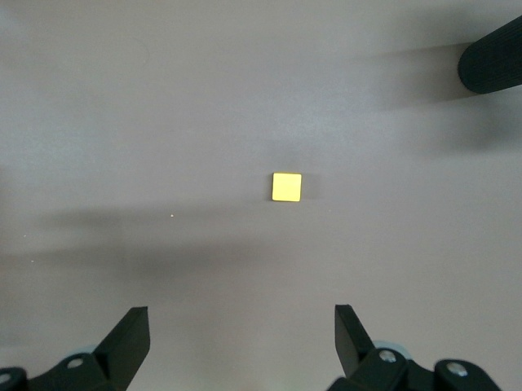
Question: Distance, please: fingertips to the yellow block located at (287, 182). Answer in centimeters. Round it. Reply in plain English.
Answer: Measured from the fingertips, the yellow block located at (287, 182) is 41 cm away.

